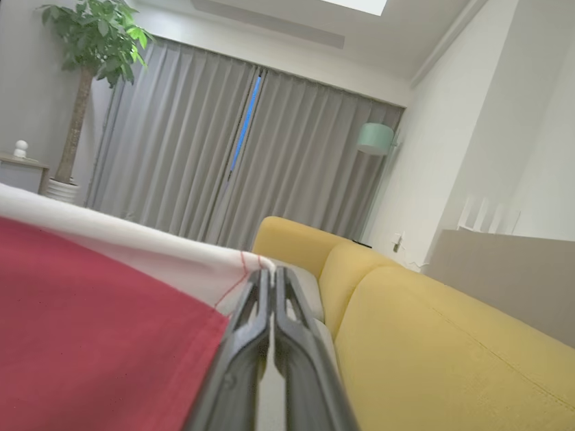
* **the spot at pixel <552, 402> depth (from camera):** 36 centimetres.
* **the mint-green lamp camera distance:** 291 centimetres.
* **the spot at pixel <478, 190> range from camera:** 158 centimetres.
